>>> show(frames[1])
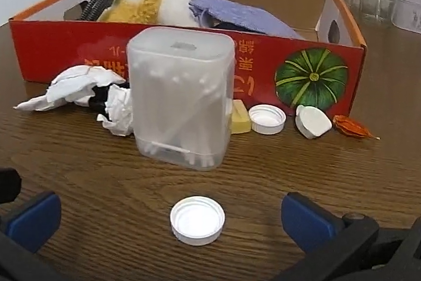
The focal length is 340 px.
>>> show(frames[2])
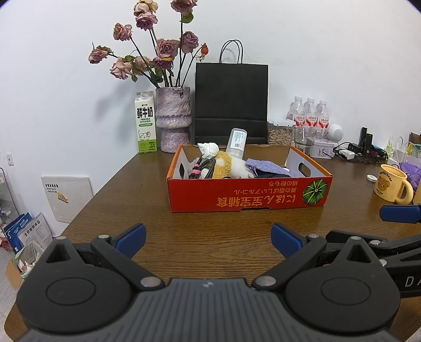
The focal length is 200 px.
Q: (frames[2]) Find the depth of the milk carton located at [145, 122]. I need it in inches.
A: Close to 27.0 in.
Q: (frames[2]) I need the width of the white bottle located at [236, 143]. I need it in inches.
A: I'd say 1.7 in.
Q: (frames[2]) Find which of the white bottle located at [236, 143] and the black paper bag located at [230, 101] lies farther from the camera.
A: That's the black paper bag.
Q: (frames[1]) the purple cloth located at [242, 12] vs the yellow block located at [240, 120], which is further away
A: That's the purple cloth.
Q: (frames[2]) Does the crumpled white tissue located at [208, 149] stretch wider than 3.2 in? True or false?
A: false
